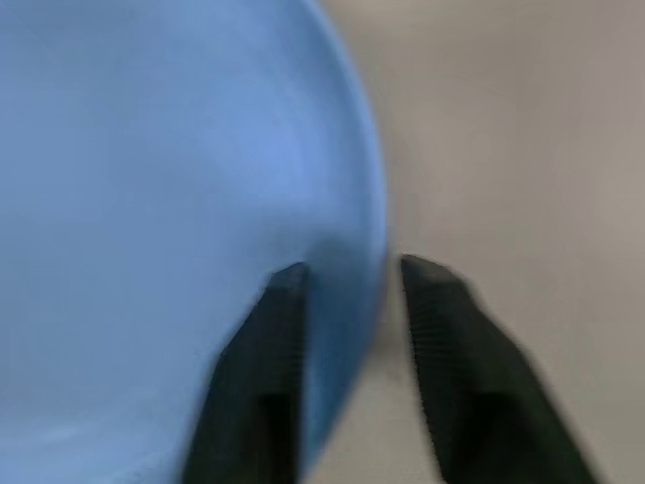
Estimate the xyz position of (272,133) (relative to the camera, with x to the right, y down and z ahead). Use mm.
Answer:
(-11, -28, 104)

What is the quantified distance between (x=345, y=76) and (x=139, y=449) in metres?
0.11

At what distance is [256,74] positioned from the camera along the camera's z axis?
0.345ft

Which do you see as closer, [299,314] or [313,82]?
[299,314]

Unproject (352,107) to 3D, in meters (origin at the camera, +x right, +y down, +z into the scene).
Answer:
(0.009, -0.031, 0.094)

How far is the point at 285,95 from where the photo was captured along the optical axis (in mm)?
103

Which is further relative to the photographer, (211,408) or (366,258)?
(366,258)

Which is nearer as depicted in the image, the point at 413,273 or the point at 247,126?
the point at 413,273

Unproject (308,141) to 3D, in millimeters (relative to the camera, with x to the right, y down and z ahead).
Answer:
(-2, -25, 100)

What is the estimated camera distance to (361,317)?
89 millimetres

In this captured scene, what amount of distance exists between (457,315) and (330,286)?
1.26 inches

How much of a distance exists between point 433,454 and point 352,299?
0.04 m

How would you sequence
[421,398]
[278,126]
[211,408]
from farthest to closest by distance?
[278,126], [421,398], [211,408]

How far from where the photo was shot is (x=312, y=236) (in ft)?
0.33

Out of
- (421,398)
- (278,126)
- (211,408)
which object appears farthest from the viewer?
(278,126)

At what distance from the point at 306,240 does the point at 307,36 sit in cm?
5.0

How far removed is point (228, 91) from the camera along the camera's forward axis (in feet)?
0.35

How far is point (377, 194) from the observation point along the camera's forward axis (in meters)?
0.09

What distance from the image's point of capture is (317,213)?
0.10 meters

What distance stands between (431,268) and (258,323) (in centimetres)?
3.7

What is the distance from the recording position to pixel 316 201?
0.10 metres

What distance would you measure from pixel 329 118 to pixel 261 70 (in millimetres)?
24

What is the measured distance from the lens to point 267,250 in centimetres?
10.3
